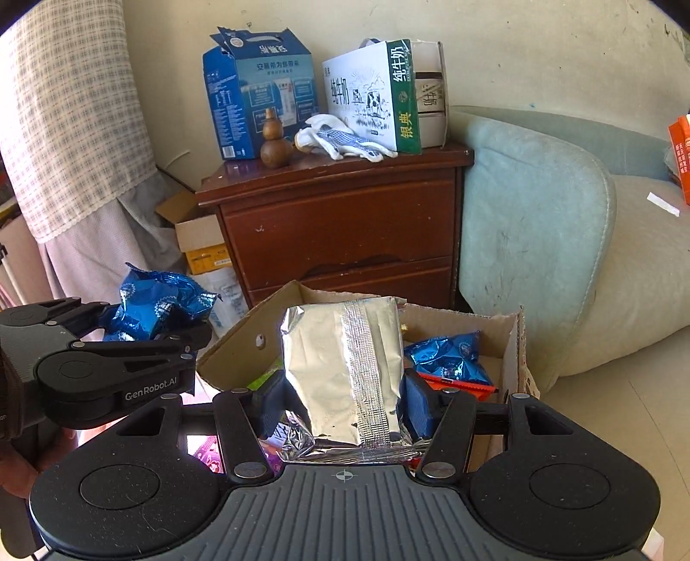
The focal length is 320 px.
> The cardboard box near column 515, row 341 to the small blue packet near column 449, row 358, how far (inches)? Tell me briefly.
Looks like 2.6 inches.
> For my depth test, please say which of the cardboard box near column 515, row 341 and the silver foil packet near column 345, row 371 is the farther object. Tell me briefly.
Farther: the cardboard box
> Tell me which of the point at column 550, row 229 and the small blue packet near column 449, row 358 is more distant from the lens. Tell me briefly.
Probably the point at column 550, row 229.
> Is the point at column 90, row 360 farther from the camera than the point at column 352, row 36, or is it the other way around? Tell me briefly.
The point at column 352, row 36.
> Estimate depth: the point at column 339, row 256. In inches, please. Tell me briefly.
It's 23.6 inches away.
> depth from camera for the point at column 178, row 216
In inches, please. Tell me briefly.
Close to 27.0 inches.
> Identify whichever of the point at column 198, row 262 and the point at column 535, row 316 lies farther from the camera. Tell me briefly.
The point at column 198, row 262 is further away.
